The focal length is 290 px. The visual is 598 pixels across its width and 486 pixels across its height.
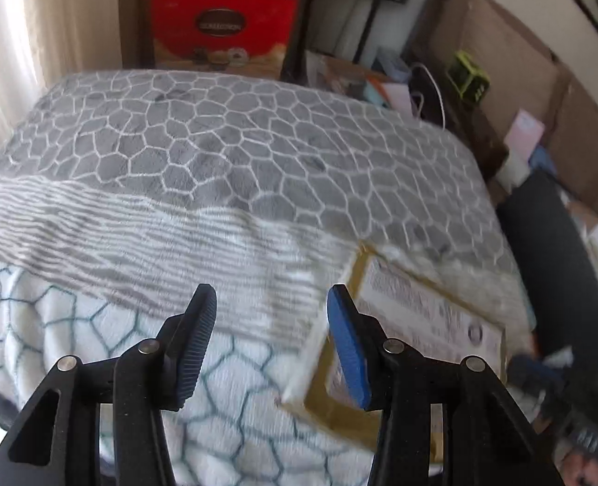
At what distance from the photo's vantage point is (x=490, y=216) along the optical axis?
289mm

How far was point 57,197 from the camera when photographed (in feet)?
0.562

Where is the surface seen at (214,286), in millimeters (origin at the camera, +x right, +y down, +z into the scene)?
(-52, 28, 173)

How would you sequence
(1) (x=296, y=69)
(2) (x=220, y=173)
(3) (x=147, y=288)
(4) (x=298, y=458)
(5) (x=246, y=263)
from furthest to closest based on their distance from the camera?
(1) (x=296, y=69) → (2) (x=220, y=173) → (5) (x=246, y=263) → (3) (x=147, y=288) → (4) (x=298, y=458)

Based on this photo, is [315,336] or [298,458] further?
[315,336]

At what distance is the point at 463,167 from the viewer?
1.066 ft

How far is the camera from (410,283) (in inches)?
6.12

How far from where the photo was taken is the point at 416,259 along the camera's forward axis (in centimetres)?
22.2

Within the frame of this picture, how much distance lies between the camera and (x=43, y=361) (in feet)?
0.364

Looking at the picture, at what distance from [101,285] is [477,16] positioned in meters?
1.148

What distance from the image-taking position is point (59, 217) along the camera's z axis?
16.4 cm

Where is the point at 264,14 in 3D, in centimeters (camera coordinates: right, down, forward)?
(-6.5, -50.0, 48.0)

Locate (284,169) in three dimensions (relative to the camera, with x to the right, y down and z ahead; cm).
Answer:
(-1.2, -6.3, 24.0)

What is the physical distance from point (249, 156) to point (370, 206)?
11.3 cm

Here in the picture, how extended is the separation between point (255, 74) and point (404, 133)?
18.49 inches

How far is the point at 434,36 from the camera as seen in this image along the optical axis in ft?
2.527

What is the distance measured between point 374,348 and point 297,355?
0.091 metres

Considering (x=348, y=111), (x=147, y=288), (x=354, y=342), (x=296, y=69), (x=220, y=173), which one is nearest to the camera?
(x=354, y=342)

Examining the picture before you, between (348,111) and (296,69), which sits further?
(296,69)

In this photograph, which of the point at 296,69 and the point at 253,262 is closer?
the point at 253,262

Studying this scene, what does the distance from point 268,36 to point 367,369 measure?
689 mm

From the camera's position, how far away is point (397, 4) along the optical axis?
2.519 feet

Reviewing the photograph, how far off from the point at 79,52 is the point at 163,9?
0.212 m
